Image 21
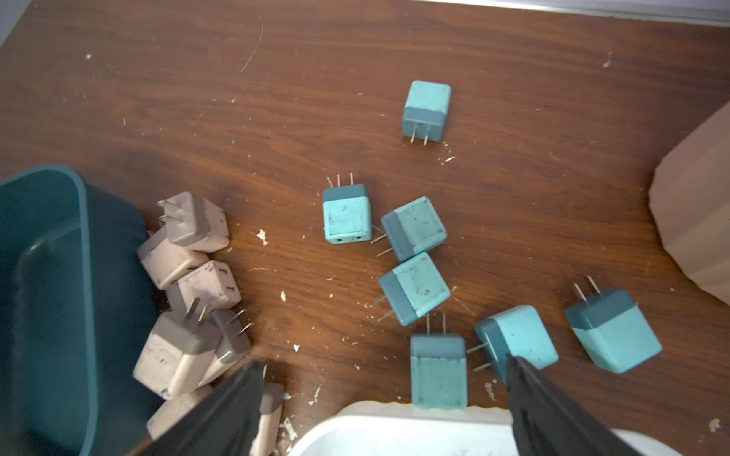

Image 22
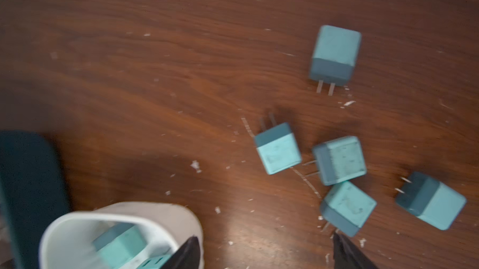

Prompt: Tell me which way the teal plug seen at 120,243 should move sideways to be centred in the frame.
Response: right

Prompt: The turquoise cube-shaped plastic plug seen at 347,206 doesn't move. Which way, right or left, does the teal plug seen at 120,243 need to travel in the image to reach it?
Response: right

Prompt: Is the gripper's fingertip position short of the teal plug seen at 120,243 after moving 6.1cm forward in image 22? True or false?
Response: True

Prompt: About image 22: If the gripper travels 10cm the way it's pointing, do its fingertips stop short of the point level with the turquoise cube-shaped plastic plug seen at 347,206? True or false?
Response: False

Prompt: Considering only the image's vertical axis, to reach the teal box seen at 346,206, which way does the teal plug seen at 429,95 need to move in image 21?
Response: down

